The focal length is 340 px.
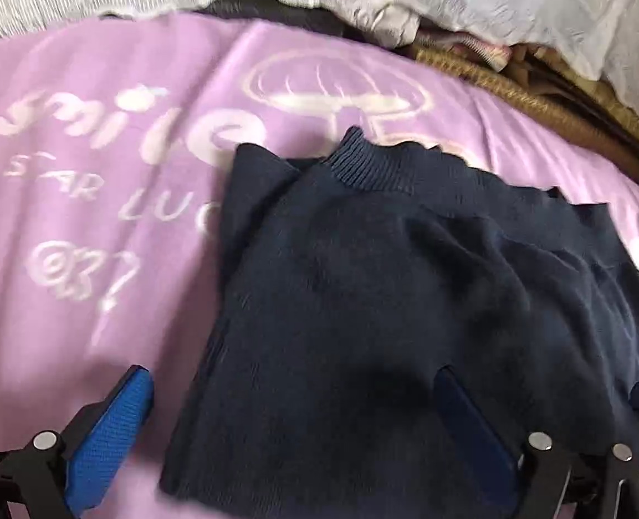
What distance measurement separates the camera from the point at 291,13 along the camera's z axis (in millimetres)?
413

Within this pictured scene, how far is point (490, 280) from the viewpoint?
15.6 cm

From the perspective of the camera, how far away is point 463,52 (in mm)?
419

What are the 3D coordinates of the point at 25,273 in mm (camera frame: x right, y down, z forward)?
(-141, 5, 120)

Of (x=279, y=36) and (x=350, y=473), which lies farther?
(x=279, y=36)

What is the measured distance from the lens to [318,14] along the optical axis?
0.415 m

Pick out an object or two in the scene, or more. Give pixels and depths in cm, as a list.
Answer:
- lilac blanket (34,332): 10.7 cm

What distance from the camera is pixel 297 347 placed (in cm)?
12.4

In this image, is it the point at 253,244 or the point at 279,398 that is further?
the point at 253,244

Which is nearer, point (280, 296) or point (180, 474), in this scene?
point (180, 474)

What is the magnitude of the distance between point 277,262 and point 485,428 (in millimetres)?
102

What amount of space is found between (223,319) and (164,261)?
4.8 centimetres

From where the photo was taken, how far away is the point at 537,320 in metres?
0.142

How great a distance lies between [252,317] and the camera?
12.6 cm

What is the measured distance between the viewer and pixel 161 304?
0.132 metres

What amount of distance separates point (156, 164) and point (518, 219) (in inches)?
9.34

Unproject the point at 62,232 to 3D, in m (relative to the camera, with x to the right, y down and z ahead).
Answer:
(-0.131, -0.015, 0.139)

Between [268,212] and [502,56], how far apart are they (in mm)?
513
